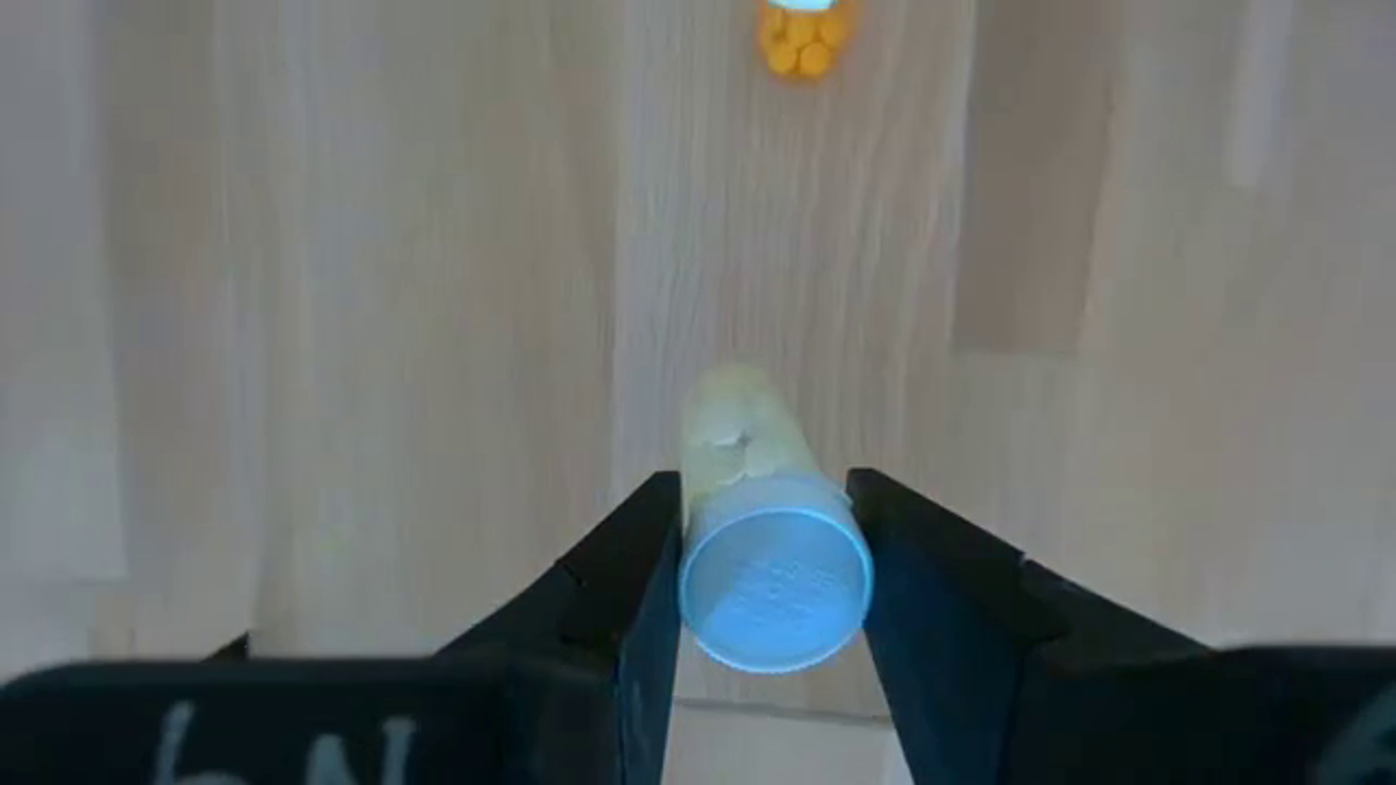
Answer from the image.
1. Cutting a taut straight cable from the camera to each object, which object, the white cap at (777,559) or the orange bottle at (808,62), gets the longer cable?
the orange bottle
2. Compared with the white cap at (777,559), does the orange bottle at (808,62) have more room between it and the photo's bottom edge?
yes
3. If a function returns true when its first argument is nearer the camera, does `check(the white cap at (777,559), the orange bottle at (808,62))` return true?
yes
